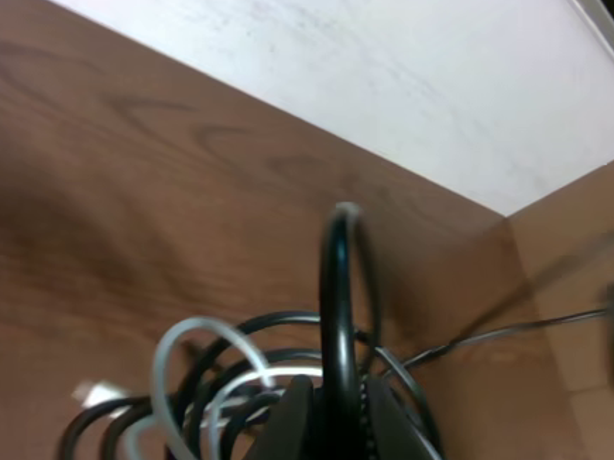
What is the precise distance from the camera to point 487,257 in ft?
2.99

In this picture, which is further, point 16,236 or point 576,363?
point 576,363

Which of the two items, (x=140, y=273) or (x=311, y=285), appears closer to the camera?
(x=140, y=273)

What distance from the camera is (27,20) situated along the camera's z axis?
461 mm

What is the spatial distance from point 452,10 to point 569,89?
11.32 inches

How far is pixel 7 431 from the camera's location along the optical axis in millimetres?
312

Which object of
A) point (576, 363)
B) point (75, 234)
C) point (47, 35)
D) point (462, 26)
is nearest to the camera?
point (75, 234)

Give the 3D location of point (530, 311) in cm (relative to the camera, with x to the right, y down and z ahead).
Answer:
(47.3, 17.2, 93.6)

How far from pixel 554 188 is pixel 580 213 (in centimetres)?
8.0

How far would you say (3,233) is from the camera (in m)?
0.36

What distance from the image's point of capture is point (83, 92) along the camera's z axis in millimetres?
466

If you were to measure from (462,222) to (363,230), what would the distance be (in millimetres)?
350

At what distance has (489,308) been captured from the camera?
0.82 metres

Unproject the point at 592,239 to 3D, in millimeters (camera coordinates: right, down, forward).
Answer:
(588, 19, 902)

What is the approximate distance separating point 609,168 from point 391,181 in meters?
0.50

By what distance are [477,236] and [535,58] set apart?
1.274ft

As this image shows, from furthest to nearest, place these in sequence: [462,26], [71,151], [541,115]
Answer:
1. [541,115]
2. [462,26]
3. [71,151]

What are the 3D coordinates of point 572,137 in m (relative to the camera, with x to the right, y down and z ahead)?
(0.492, -0.172, 0.817)

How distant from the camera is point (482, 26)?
1.901 ft

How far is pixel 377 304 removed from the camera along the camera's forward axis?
0.58m

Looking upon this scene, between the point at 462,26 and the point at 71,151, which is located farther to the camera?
the point at 462,26

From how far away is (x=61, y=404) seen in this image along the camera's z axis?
33.7 centimetres

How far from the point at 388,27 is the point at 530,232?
66.2 cm
